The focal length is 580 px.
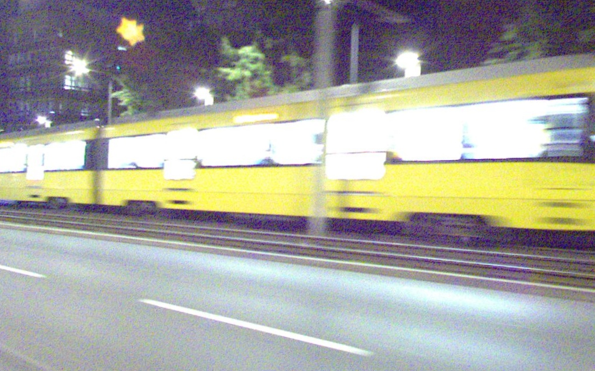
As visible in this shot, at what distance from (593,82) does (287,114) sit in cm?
776

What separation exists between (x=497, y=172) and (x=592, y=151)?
7.15 ft

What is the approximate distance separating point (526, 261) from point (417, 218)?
395cm

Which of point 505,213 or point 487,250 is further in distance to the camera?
point 487,250

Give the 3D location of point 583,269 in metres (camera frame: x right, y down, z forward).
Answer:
(4.47, 1.28, 8.97)

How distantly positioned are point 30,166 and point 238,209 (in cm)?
1467

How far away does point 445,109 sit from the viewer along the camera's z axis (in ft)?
40.7

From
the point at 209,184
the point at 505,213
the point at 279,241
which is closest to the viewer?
the point at 505,213

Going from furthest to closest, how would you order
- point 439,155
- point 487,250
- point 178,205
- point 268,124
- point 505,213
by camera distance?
point 178,205
point 268,124
point 439,155
point 487,250
point 505,213

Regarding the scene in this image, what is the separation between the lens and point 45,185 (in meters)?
25.8

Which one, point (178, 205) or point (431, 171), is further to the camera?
point (178, 205)

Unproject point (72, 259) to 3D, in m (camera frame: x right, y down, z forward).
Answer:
(-4.10, 1.31, 10.71)

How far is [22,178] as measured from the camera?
27.6 m

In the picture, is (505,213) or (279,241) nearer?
(505,213)

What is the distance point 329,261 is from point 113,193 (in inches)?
543

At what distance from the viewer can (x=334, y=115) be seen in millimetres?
14494

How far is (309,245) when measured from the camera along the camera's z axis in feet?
41.7

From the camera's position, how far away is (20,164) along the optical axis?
30158mm

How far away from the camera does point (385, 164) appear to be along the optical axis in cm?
1608

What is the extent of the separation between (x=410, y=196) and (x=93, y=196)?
1454 cm

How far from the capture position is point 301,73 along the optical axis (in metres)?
38.6

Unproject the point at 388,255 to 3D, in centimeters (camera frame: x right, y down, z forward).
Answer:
(174, 130, 1103)

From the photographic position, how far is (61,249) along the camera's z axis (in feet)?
39.8
